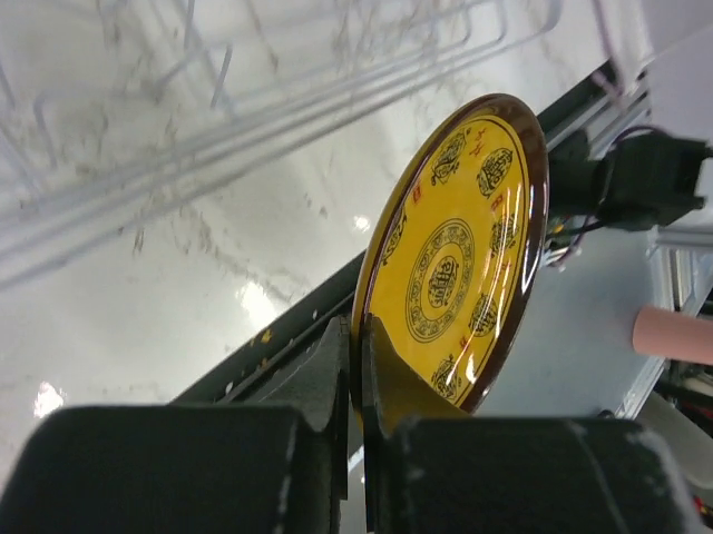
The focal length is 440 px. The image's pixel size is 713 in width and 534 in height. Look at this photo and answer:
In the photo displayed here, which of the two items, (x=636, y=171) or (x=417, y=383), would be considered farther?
(x=636, y=171)

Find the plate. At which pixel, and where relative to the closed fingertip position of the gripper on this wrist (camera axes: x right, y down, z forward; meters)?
(457, 267), offset (0.043, -0.019, 0.043)

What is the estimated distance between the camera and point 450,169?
163 millimetres

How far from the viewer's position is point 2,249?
0.718 feet

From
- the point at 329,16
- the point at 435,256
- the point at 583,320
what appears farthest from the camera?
the point at 583,320

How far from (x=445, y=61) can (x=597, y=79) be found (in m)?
0.30

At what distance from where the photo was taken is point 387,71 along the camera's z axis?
351mm

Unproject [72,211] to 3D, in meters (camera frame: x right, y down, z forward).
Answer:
(-0.158, -0.031, 0.235)

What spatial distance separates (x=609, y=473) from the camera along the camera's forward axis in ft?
0.10

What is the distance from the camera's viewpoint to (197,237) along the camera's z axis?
0.912 ft

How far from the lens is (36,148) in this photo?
0.22 m

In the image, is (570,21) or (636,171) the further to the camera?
(570,21)

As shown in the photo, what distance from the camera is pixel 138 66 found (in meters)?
0.24

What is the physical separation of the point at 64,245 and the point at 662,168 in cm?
46.7

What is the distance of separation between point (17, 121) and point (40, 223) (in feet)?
0.17

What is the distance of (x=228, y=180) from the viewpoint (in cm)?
28.5

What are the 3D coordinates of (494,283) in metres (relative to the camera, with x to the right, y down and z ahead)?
(0.066, 0.007, 0.219)

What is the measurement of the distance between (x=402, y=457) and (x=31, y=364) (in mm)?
274
